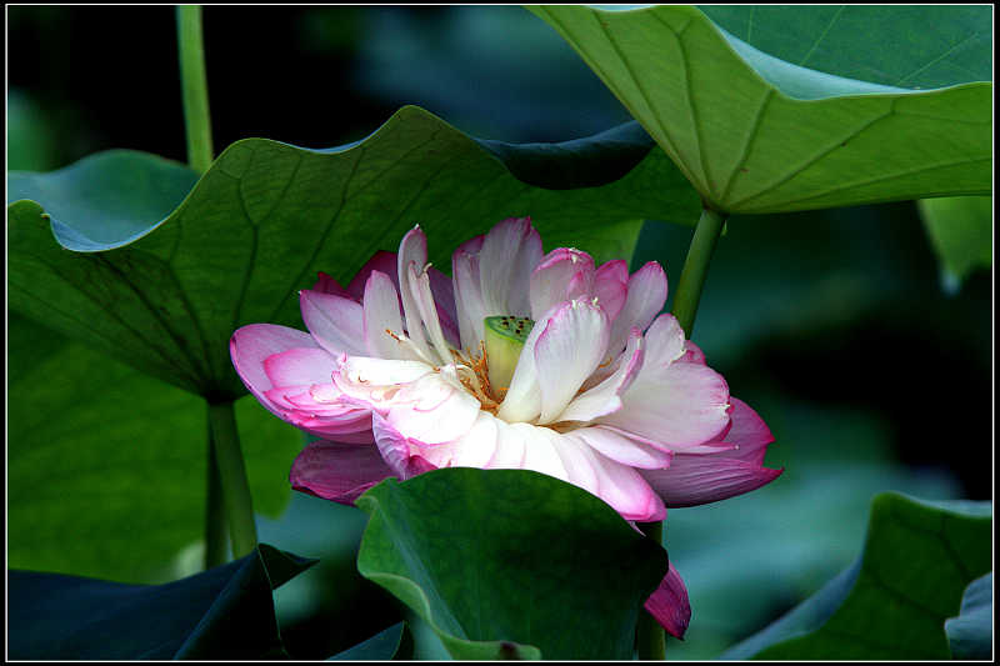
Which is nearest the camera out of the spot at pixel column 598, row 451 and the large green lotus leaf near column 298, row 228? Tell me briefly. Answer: The spot at pixel column 598, row 451, I think.
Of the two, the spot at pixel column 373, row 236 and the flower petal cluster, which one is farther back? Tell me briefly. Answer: The spot at pixel column 373, row 236.
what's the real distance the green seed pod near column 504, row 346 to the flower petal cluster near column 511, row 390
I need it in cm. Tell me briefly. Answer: 2.5 cm or so.
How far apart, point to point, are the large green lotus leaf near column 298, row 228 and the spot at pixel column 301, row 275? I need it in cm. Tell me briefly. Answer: Best guess: 3.2 cm.
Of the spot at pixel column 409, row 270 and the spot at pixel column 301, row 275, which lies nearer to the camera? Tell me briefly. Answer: The spot at pixel column 409, row 270 is in front.
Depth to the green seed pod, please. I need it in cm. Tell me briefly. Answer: 63.4 cm from the camera.
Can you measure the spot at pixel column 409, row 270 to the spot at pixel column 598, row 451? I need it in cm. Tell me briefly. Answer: 10.3 cm or so.
